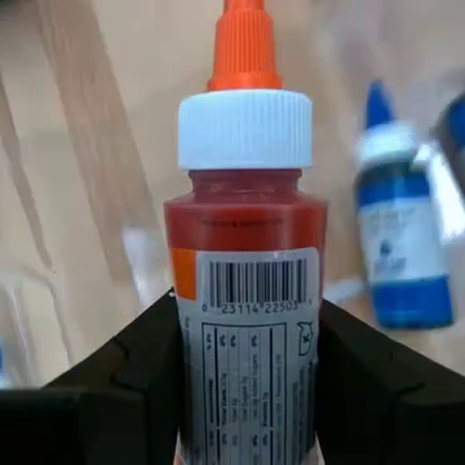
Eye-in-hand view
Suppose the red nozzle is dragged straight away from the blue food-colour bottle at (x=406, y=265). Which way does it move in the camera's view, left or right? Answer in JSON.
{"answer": "left"}

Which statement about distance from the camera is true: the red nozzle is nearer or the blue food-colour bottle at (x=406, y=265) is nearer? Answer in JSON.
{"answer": "the red nozzle is nearer"}

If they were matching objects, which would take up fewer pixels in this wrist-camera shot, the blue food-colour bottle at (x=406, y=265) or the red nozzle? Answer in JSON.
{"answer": "the blue food-colour bottle"}

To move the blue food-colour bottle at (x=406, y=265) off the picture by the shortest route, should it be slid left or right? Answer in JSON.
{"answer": "right"}

